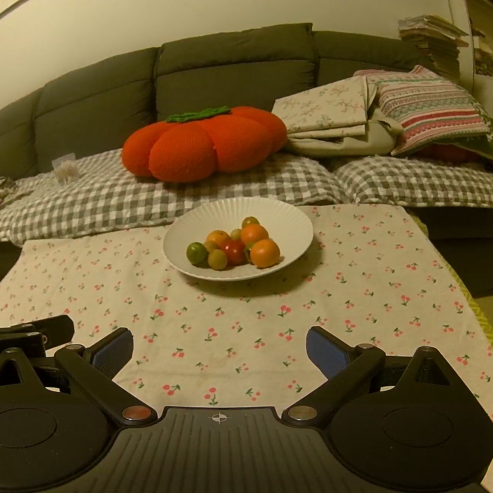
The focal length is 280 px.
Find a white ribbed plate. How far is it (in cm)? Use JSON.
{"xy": [281, 216], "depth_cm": 43.0}
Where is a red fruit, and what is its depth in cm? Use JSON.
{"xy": [233, 251], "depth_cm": 37.2}
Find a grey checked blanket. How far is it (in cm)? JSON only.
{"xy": [106, 190], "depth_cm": 55.4}
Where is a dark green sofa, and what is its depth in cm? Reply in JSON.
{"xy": [228, 57], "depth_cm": 80.7}
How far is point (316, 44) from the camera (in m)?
0.749
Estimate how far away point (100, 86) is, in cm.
89.0
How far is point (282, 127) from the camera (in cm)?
54.4
